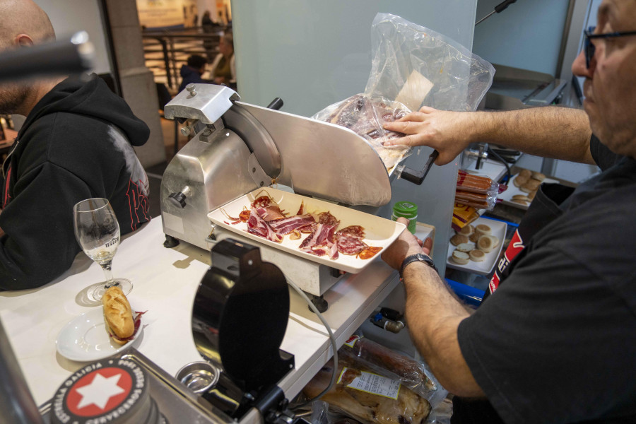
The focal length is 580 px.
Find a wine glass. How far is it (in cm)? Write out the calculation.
Location: (99, 241)
Endpoints: (90, 198), (109, 287)
Apparent span = sqrt((109 - 90)^2 + (287 - 198)^2) = 91 px
Real span: about 17.2 cm
Depth = focal length * real span / apparent span = 580 * 17.2 / 91 = 109.6 cm
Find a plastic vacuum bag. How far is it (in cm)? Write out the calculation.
Location: (410, 83)
Endpoints: (318, 119), (466, 49)
Apparent span = sqrt((466 - 318)^2 + (119 - 49)^2) = 164 px
Real span: about 38.6 cm
Depth = focal length * real span / apparent span = 580 * 38.6 / 164 = 136.5 cm
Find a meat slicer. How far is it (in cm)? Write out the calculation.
Location: (262, 162)
Endpoints: (177, 154), (389, 194)
Apparent span = sqrt((389 - 177)^2 + (194 - 154)^2) = 216 px
Real span: about 44.3 cm
Depth = focal length * real span / apparent span = 580 * 44.3 / 216 = 119.0 cm
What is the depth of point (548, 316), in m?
0.772
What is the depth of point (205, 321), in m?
0.811
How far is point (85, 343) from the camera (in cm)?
99.5
